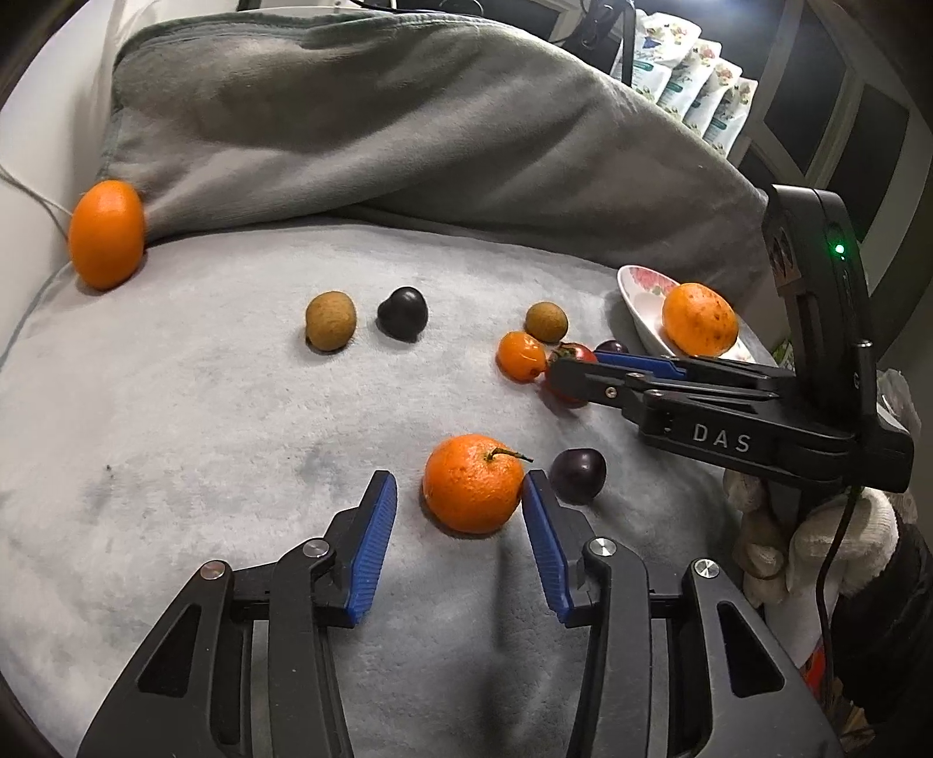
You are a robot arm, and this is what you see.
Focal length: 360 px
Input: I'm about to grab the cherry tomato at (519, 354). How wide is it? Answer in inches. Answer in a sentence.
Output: A gripper closing on the cherry tomato at (519, 354) needs an opening of about 1.1 inches.
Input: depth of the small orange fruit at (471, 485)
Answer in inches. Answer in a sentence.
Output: From where the picture was taken, the small orange fruit at (471, 485) is about 4.4 inches away.
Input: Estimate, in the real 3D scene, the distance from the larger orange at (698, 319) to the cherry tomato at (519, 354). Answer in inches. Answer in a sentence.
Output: The straight-line distance between the larger orange at (698, 319) and the cherry tomato at (519, 354) is 6.8 inches.
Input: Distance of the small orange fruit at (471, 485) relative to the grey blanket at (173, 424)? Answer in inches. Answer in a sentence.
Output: From the grey blanket at (173, 424) to the small orange fruit at (471, 485) it is 5.0 inches.
